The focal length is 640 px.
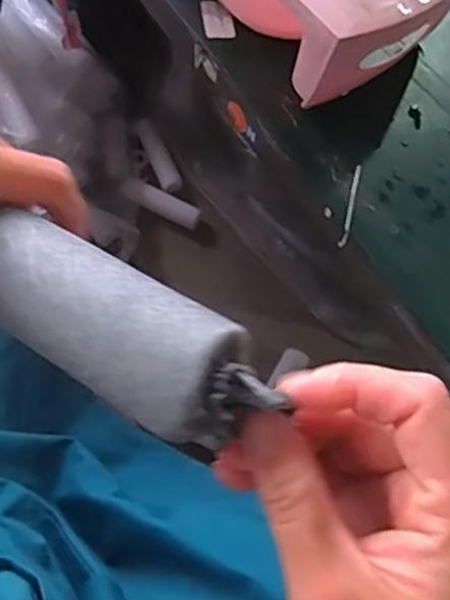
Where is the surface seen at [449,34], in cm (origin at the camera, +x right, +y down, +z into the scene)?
(19.4, -23.1, 54.9)

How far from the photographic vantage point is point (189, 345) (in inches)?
7.91

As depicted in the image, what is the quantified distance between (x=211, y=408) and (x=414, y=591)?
0.244ft

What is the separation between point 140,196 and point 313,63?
817 millimetres

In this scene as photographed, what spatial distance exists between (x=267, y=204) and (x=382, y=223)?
80.6 centimetres

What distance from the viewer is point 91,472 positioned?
547 millimetres

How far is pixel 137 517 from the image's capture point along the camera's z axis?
511 millimetres

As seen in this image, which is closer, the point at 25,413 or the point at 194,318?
the point at 194,318

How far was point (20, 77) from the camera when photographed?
42.96 inches

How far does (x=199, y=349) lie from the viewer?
201 millimetres

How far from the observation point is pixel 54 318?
0.692ft

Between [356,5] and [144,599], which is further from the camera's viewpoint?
[144,599]

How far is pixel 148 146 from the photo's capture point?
1272mm

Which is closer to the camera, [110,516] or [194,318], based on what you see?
[194,318]

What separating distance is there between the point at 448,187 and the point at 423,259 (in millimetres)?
68

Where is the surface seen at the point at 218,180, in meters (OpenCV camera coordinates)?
(-0.013, -0.245, 1.284)

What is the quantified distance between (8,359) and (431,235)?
0.37 m

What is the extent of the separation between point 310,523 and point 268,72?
394 millimetres

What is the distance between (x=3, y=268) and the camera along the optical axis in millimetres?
220

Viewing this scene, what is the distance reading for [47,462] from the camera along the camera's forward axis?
558 mm

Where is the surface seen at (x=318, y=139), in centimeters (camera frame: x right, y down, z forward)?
(7.3, -12.5, 49.3)

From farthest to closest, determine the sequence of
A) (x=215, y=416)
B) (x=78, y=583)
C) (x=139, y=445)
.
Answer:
(x=139, y=445) → (x=78, y=583) → (x=215, y=416)

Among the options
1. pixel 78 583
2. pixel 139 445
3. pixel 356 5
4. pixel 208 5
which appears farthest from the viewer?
pixel 139 445
